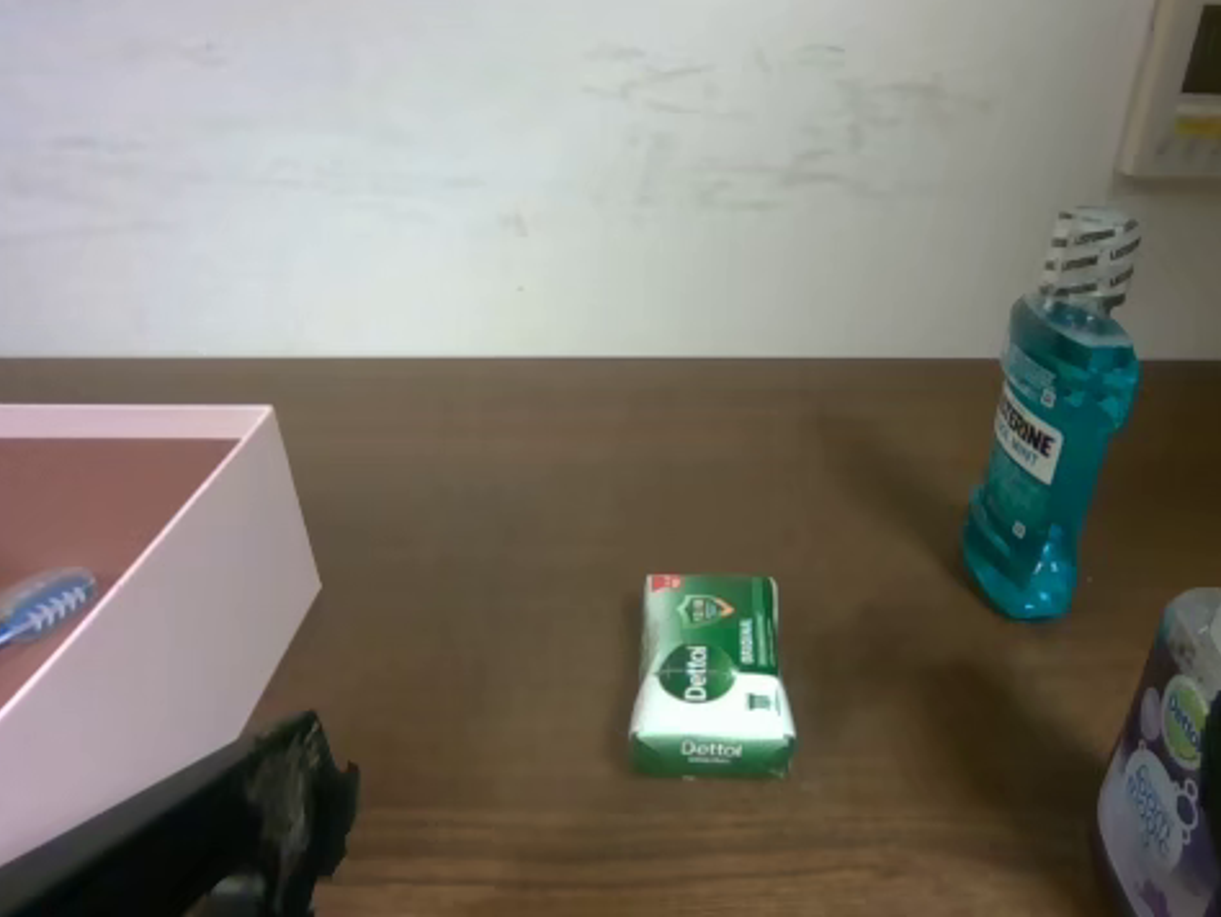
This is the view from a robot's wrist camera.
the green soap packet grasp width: 1.9 inches
